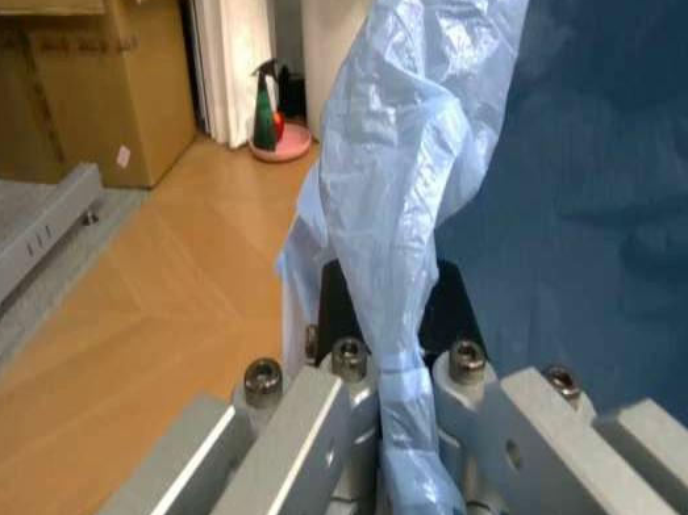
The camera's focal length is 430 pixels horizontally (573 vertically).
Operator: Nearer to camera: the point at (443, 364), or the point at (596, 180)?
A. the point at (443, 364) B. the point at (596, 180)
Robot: A
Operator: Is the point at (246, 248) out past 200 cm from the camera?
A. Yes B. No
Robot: B
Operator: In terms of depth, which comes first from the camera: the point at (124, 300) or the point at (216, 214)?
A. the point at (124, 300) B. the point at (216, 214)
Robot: A
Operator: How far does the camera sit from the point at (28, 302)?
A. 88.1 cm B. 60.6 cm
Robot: A
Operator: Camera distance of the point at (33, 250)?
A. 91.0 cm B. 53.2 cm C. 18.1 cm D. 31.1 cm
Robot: A
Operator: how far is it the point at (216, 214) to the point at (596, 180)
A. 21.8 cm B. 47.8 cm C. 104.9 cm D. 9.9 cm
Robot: C
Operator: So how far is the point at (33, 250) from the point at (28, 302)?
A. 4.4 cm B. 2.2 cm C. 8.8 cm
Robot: C
